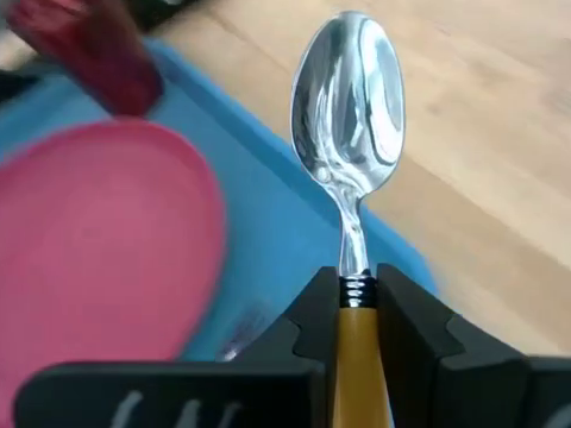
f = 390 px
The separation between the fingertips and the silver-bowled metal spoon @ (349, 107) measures 5.1 centimetres.
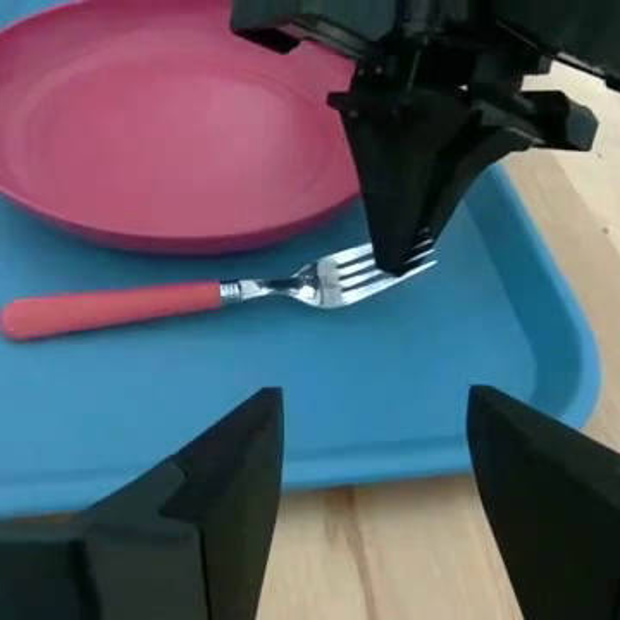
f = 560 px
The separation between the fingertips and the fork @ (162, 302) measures 16.3 centimetres.
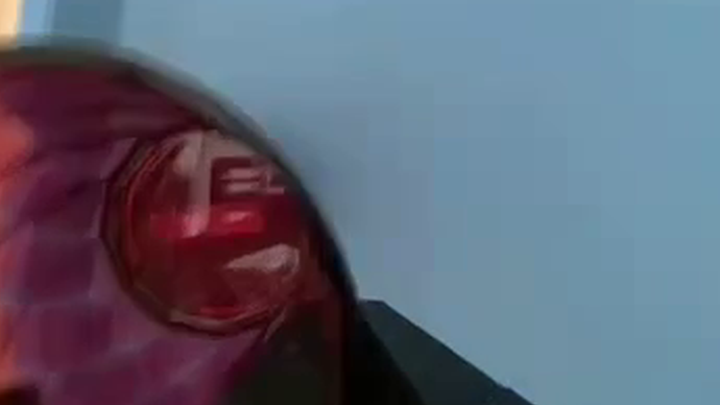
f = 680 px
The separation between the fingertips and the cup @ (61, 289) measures 4.5 centimetres.
